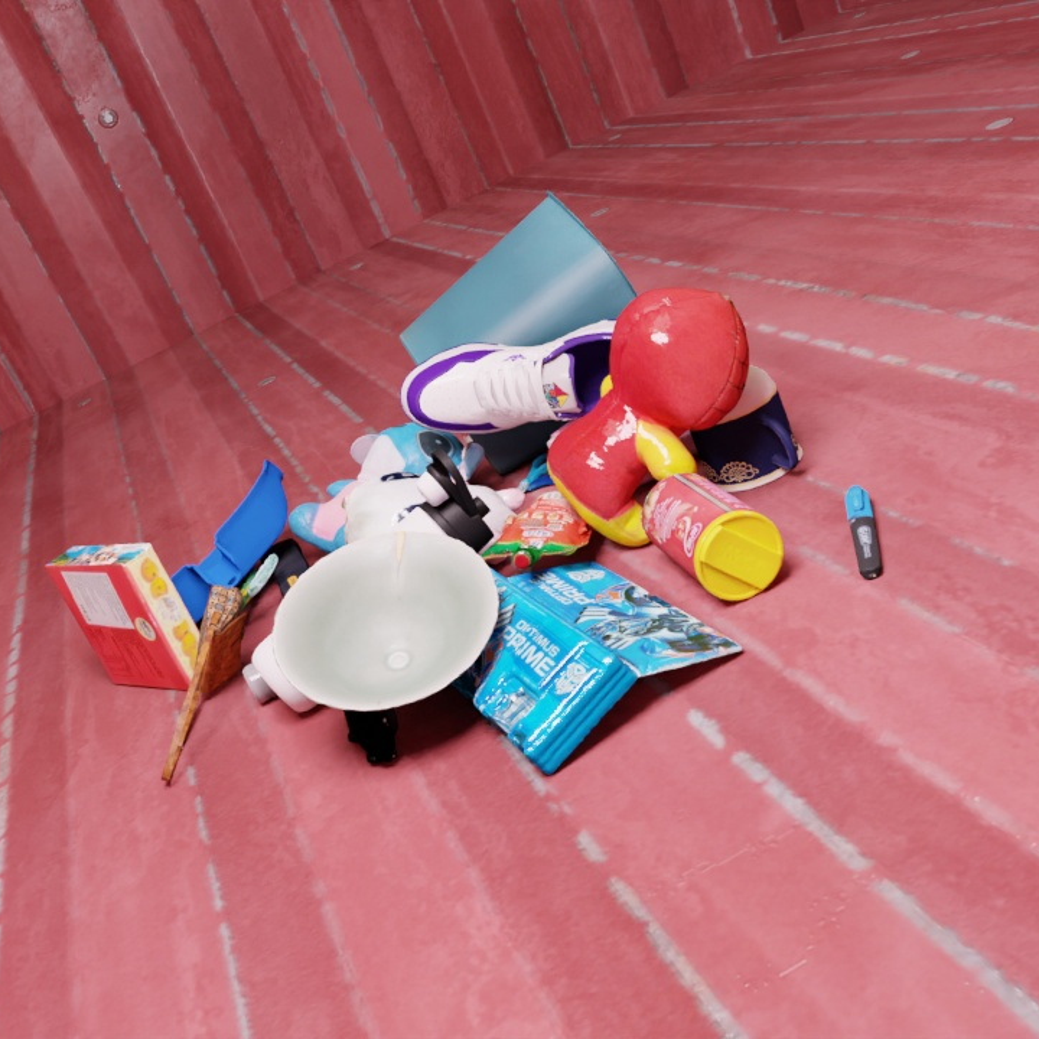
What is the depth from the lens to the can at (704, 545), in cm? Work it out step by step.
Edge pixels: (650, 489), (773, 581)
True size parallel to the image plane ≈ 11.6 cm
Size in pixels = √((773 - 650)² + (581 - 489)²) = 154 px
Focal length ≈ 1320 px
Distance = focal length · true size / size in pixels = 1320 · 11.6 / 154 = 99.4 cm
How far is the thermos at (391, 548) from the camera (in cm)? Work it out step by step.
Edge pixels: (446, 442), (294, 710)
True size parallel to the image plane ≈ 25.3 cm
Size in pixels = √((446 - 294)² + (710 - 442)²) = 308 px
Distance = focal length · true size / size in pixels = 1320 · 25.3 / 308 = 108.4 cm
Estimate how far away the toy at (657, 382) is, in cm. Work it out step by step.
Edge pixels: (720, 293), (579, 516)
True size parallel to the image plane ≈ 21.7 cm
Size in pixels = √((720 - 579)² + (516 - 293)²) = 264 px
Distance = focal length · true size / size in pixels = 1320 · 21.7 / 264 = 108.5 cm
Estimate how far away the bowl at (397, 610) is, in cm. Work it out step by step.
Edge pixels: (273, 617), (497, 617)
True size parallel to the image plane ≈ 16.8 cm
Size in pixels = 497 - 273 = 224 px
Distance = focal length · true size / size in pixels = 1320 · 16.8 / 224 = 99.0 cm
